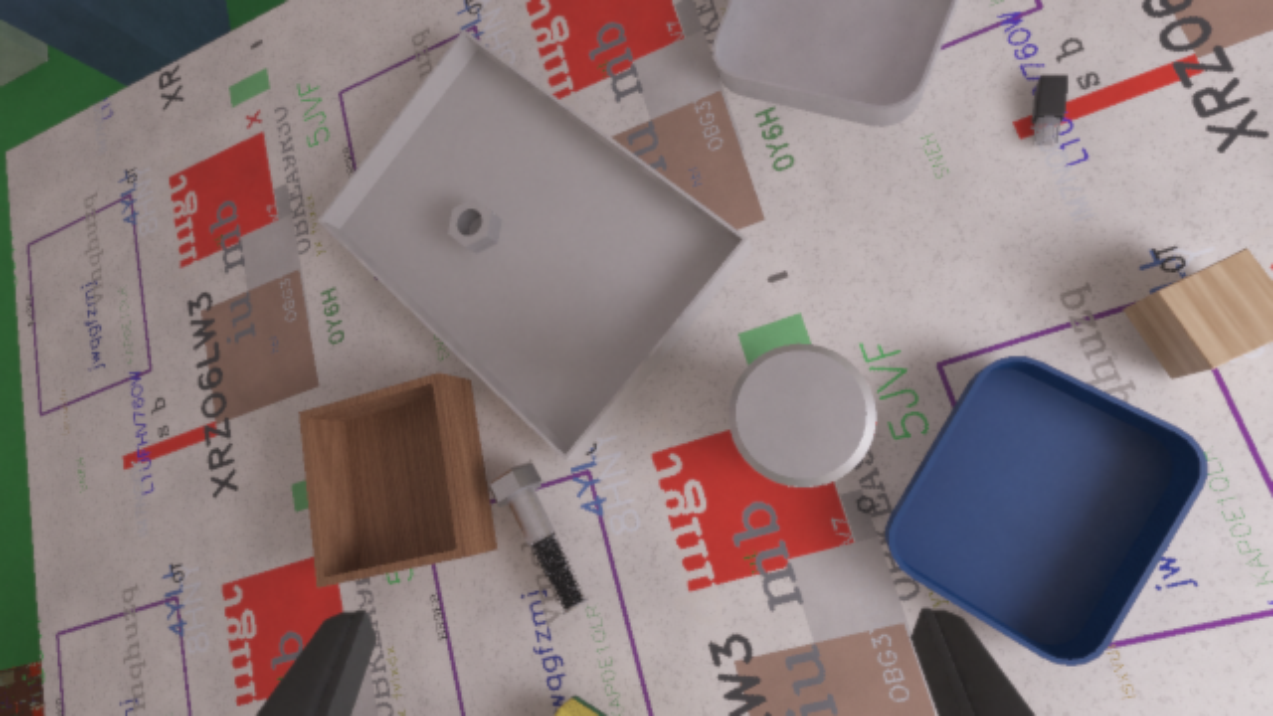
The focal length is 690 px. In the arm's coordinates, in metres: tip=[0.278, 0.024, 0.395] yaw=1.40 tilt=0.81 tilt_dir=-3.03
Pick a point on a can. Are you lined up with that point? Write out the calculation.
Can: pixel (802, 414)
Where the gripper would land if lowered straight down: (795, 501)
Error right in the picture: about 0.013 m
Error up in the picture: about 0.045 m
Picture right, in the arm's axes = (cos(yaw), sin(yaw)) = (cos(1.40), sin(1.40)) = (0.170, 0.985)
Picture up, in the arm's axes = (-sin(yaw), cos(yaw)) = (-0.985, 0.170)
Move = error right * picture right + error up * picture up = 0.013 * (0.170, 0.985) + 0.045 * (-0.985, 0.170) = (-0.042, 0.020) m
Target = tip + move = (0.278, 0.024) + (-0.042, 0.020) = (0.236, 0.044) m
Length of the move = sqrt((-0.042)^2 + 0.020^2) = 0.047 m
Lined up (within 0.02 m)? 0.047 >= 0.02, so no
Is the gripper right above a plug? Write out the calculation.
Plug: pixel (1049, 108)
Where the gripper would land if lowered straight down: (795, 501)
Error right in the picture: about 0.154 m
Error up in the picture: about 0.229 m
Picture right, in the arm's axes = (cos(yaw), sin(yaw)) = (cos(1.40), sin(1.40)) = (0.170, 0.985)
Picture up, in the arm's axes = (-sin(yaw), cos(yaw)) = (-0.985, 0.170)
Move = error right * picture right + error up * picture up = 0.154 * (0.170, 0.985) + 0.229 * (-0.985, 0.170) = (-0.199, 0.191) m
Target = tip + move = (0.278, 0.024) + (-0.199, 0.191) = (0.079, 0.215) m
Length of the move = sqrt((-0.199)^2 + 0.191^2) = 0.276 m
Lined up (within 0.02 m)? 0.276 >= 0.02, so no
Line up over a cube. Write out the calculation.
Cube: pixel (1208, 315)
Where the gripper would land if lowered straight down: (795, 501)
Error right in the picture: about 0.205 m
Error up in the picture: about 0.094 m
Picture right, in the arm's axes = (cos(yaw), sin(yaw)) = (cos(1.40), sin(1.40)) = (0.170, 0.985)
Picture up, in the arm's axes = (-sin(yaw), cos(yaw)) = (-0.985, 0.170)
Move = error right * picture right + error up * picture up = 0.205 * (0.170, 0.985) + 0.094 * (-0.985, 0.170) = (-0.058, 0.218) m
Target = tip + move = (0.278, 0.024) + (-0.058, 0.218) = (0.220, 0.242) m
Length of the move = sqrt((-0.058)^2 + 0.218^2) = 0.226 m
Lined up to begin with (within 0.02 m)? 0.226 >= 0.02, so no
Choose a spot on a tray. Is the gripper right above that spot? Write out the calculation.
Tray: pixel (1045, 508)
Where the gripper would land if lowered straight down: (795, 501)
Error right in the picture: about 0.136 m
Error up in the picture: about -0.002 m
Picture right, in the arm's axes = (cos(yaw), sin(yaw)) = (cos(1.40), sin(1.40)) = (0.170, 0.985)
Picture up, in the arm's axes = (-sin(yaw), cos(yaw)) = (-0.985, 0.170)
Move = error right * picture right + error up * picture up = 0.136 * (0.170, 0.985) + (-0.002) * (-0.985, 0.170) = (0.025, 0.134) m
Target = tip + move = (0.278, 0.024) + (0.025, 0.134) = (0.303, 0.158) m
Length of the move = sqrt(0.025^2 + 0.134^2) = 0.136 m
Lined up (within 0.02 m)? 0.136 >= 0.02, so no
